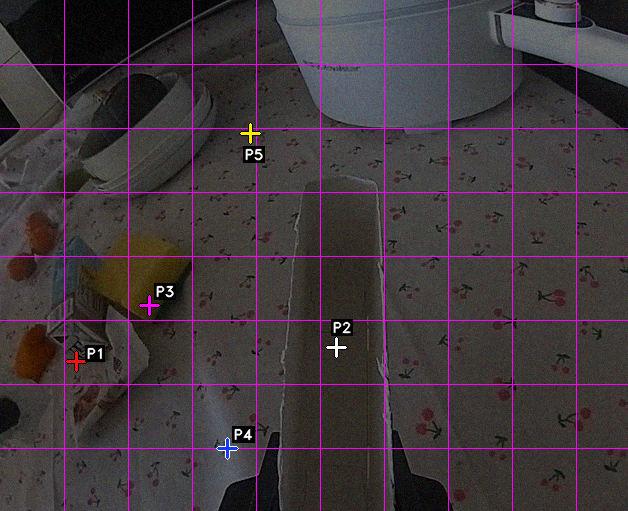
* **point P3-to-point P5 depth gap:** 5.7 inches
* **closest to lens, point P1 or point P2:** point P2
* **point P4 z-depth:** 9.2 inches
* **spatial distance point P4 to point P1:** 7.9 inches
